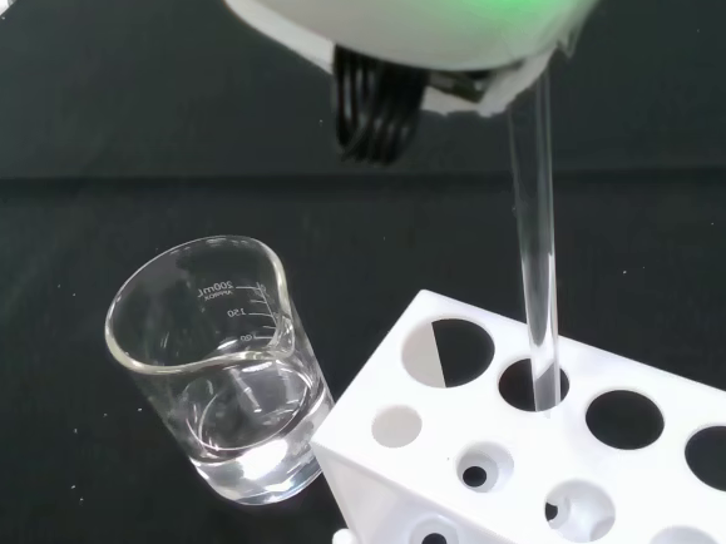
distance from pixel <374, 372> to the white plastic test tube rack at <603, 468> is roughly 0.078 metres
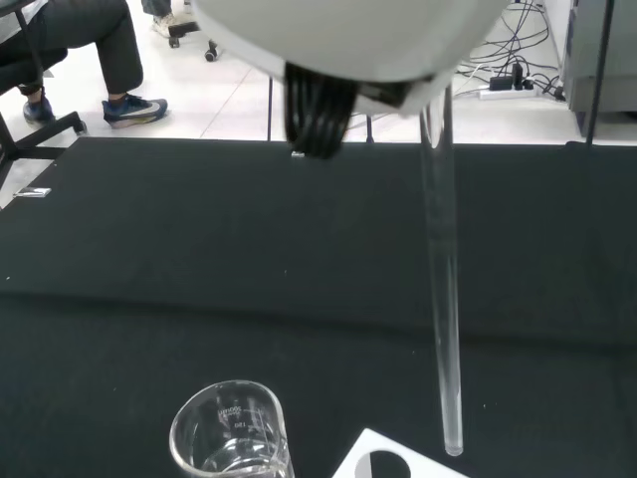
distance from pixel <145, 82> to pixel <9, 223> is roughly 2.418 metres
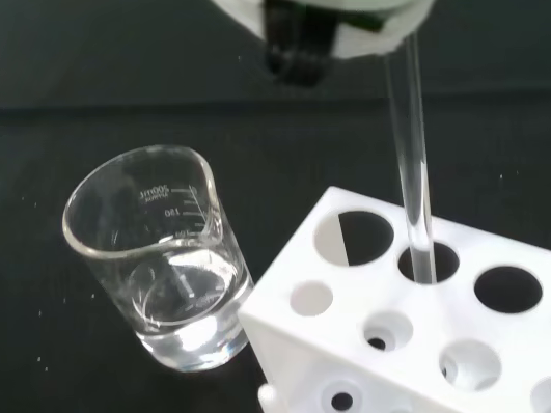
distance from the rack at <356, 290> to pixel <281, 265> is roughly 0.032 metres
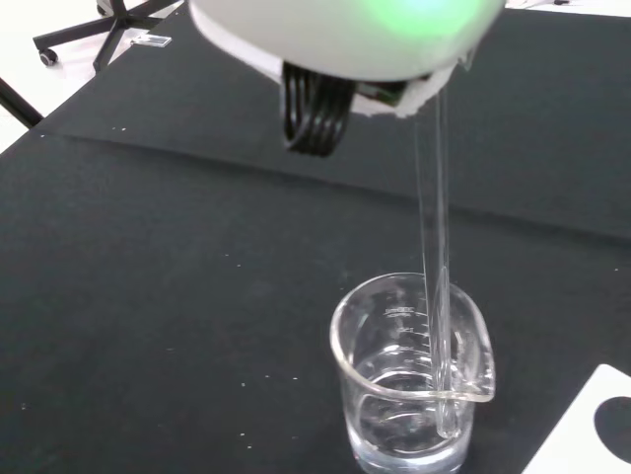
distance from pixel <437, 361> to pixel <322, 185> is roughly 0.215 metres
